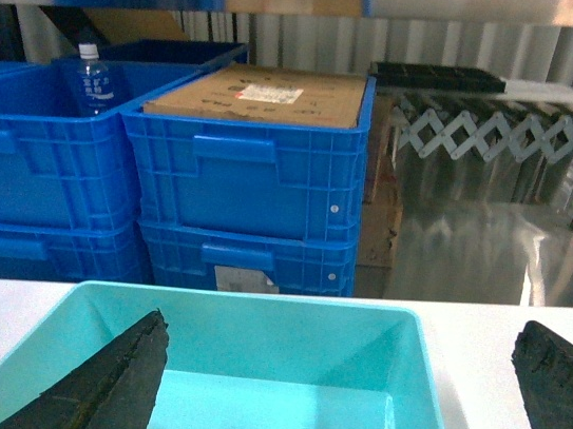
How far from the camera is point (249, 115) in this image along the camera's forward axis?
0.556 m

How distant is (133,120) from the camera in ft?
1.812

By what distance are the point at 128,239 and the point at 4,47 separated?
0.957 metres

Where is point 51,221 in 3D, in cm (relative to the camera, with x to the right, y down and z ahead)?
(-32.6, 1.1, 59.9)

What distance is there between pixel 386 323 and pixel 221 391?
0.175 metres

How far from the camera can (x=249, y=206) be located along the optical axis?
57.9 cm

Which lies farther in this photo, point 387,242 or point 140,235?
point 387,242

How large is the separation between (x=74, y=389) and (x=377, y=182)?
3.263ft

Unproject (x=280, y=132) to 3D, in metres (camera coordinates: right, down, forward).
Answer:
(-0.007, -0.099, 0.518)

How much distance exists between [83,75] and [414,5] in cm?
63.0

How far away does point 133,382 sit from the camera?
8.2 cm

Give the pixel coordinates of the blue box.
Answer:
(275, 333)

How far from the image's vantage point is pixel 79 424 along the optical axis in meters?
0.067

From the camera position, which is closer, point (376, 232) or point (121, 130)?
point (121, 130)

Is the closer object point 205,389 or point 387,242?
point 205,389

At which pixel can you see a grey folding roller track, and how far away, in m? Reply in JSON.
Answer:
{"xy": [485, 132], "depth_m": 1.404}

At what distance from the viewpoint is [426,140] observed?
4.781ft

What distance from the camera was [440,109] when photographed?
141.8 centimetres

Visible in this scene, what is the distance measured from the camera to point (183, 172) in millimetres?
573
